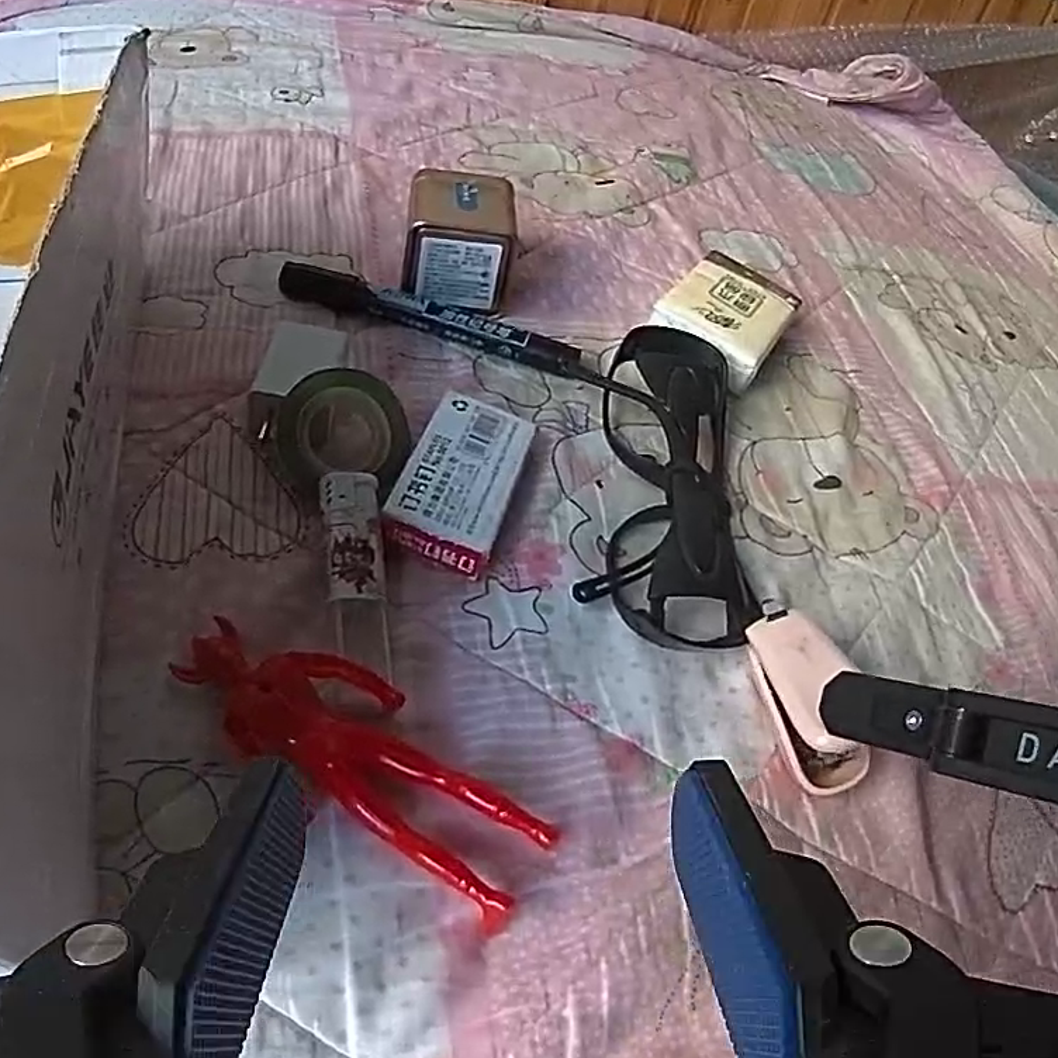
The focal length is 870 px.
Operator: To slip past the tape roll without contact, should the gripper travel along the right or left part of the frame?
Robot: right
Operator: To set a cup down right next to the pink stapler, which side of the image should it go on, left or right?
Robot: right
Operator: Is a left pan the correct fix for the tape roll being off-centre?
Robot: yes
